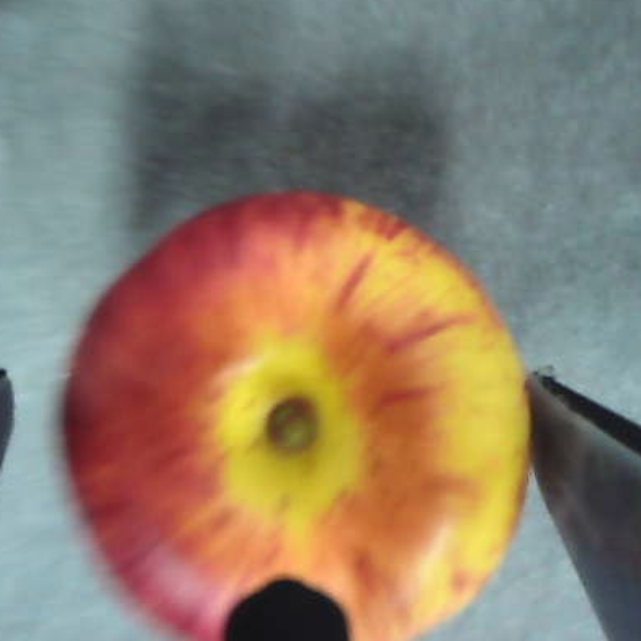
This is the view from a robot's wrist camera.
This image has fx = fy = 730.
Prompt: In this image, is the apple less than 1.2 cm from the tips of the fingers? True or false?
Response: false

